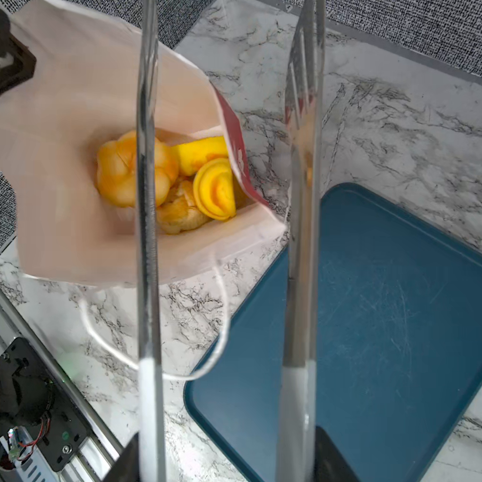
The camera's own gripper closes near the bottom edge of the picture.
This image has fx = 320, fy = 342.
[INFO] the blue tray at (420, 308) left/right of gripper: Right
